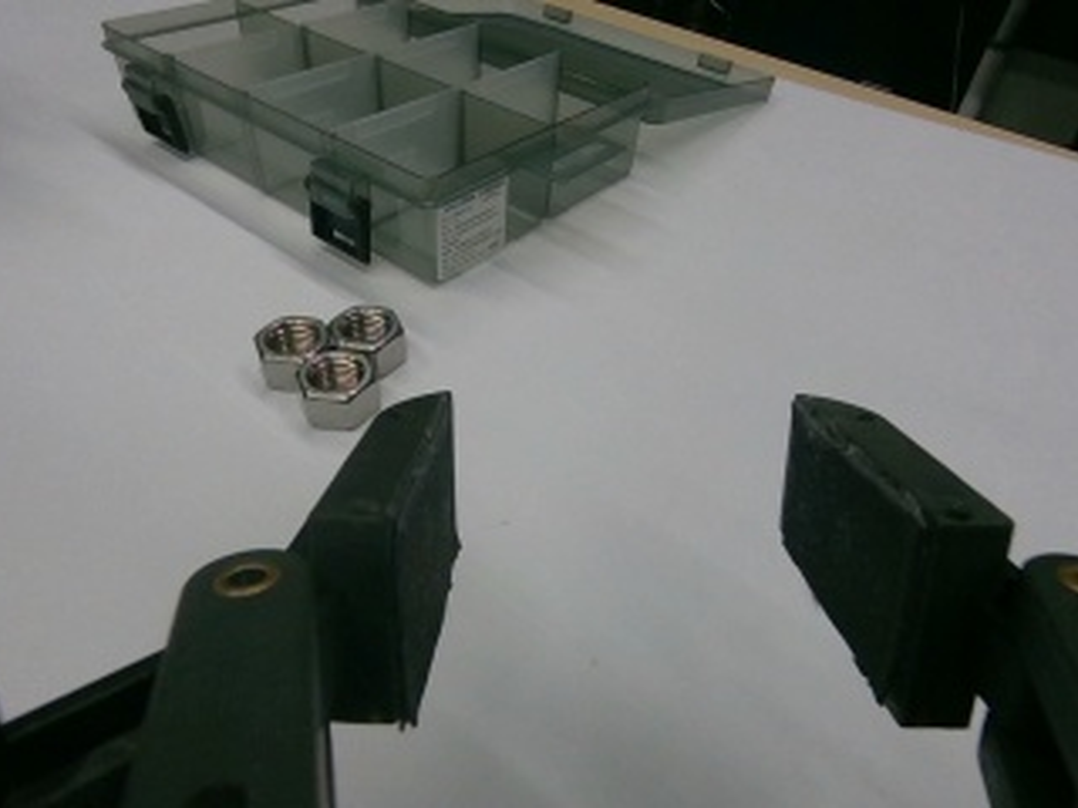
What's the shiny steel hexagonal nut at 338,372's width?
Roughly 2.1 cm
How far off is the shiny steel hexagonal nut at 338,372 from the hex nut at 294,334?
Roughly 2.1 cm
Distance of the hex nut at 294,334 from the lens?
Roughly 21.7 cm
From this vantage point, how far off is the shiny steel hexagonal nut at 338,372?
Roughly 20.9 cm
